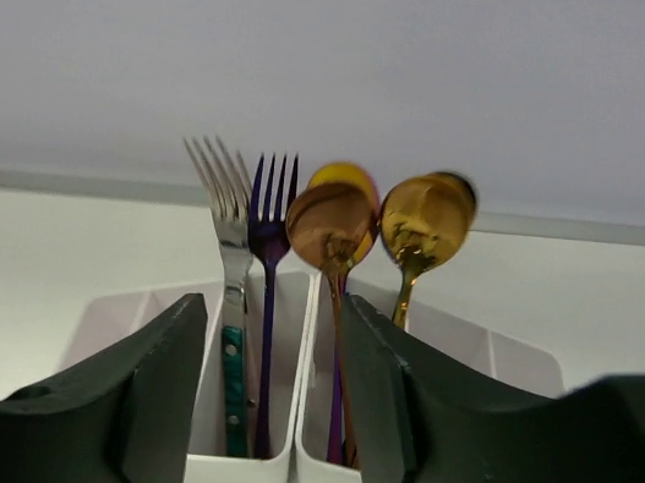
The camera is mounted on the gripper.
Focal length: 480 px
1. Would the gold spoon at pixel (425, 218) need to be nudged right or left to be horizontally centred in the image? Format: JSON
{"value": "left"}
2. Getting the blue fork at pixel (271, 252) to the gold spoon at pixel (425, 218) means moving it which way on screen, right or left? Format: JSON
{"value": "right"}
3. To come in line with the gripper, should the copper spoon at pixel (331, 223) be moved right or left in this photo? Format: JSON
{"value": "left"}
